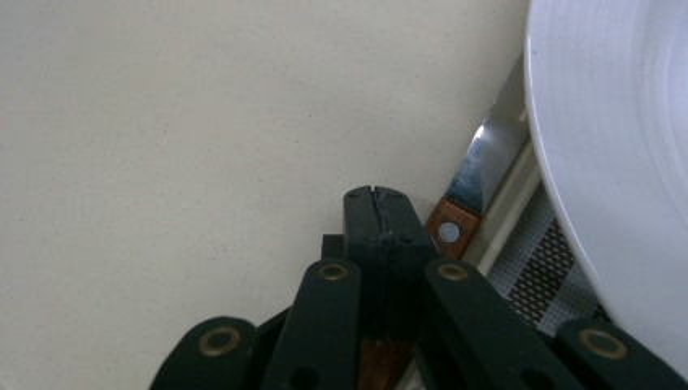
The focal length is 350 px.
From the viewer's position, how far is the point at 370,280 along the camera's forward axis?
0.249 feet

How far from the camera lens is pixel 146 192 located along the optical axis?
0.426ft

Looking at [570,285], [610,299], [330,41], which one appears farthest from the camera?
[330,41]

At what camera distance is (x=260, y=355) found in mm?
57

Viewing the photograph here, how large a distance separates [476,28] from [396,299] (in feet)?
0.322

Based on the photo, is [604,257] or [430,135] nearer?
[604,257]

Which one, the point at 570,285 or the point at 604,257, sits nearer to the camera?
the point at 604,257

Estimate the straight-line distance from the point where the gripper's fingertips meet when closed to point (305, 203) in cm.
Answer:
2.3

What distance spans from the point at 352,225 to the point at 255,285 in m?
0.053

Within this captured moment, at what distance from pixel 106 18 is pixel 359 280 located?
0.520 ft

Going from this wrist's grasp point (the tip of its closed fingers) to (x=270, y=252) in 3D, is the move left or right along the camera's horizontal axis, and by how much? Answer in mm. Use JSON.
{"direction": "left", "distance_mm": 33}

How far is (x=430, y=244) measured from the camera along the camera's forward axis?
2.90 inches

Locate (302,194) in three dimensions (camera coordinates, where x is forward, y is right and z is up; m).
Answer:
(0.120, -0.014, 0.000)

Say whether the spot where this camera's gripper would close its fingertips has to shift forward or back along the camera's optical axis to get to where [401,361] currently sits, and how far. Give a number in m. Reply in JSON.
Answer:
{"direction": "back", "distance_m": 0.032}

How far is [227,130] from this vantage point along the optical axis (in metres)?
0.129

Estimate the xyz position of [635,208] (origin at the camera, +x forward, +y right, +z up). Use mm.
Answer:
(78, 65, -3)

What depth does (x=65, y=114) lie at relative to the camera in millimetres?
142

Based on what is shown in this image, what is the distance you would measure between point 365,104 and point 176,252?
8.4 cm

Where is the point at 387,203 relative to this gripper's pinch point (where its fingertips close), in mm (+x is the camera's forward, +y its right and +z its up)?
(-25, 2, 4)

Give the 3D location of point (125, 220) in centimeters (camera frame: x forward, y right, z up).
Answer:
(12.9, -8.0, -1.0)

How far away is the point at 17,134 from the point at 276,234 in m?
0.121

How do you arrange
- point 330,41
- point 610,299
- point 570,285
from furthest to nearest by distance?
point 330,41, point 570,285, point 610,299

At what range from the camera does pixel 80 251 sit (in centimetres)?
13.0

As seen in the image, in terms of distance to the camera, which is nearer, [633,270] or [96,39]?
[633,270]

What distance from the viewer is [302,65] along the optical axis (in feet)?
0.424

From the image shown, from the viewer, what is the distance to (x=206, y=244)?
12.3cm

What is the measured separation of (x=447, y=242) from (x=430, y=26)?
76 millimetres
